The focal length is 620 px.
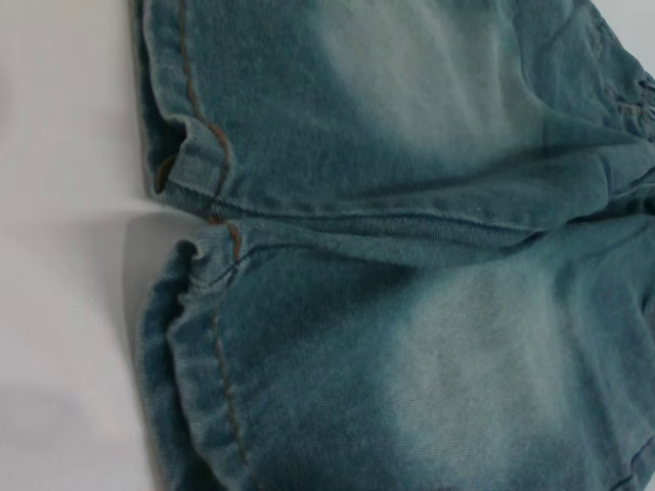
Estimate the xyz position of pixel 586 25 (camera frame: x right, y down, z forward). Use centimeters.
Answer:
(19.6, -16.5, 46.5)

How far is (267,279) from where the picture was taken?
0.588ft

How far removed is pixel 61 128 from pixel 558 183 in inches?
8.47

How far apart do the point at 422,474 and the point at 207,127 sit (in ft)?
0.439

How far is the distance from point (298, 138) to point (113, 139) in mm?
65

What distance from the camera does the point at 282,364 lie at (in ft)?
0.578

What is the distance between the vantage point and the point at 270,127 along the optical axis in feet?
0.646

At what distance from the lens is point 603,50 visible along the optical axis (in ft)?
1.654

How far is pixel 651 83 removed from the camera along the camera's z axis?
0.569 metres

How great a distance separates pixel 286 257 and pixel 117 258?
51 millimetres

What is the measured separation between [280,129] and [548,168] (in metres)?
0.161

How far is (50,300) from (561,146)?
0.306m

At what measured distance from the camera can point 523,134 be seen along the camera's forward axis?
33.8cm

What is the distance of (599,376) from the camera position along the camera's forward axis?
1.131 feet

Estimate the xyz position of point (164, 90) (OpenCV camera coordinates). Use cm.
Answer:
(-4.2, -4.3, 17.0)

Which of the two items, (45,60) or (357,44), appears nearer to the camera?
(45,60)

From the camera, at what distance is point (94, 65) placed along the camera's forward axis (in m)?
0.162

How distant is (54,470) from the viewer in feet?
0.430

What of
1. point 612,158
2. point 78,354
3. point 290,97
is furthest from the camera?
point 612,158

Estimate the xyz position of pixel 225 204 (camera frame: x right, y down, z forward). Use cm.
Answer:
(-2.7, -1.3, 17.7)

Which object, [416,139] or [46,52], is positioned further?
[416,139]

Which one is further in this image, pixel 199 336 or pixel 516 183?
pixel 516 183

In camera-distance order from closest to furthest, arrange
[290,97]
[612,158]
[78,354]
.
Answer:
1. [78,354]
2. [290,97]
3. [612,158]
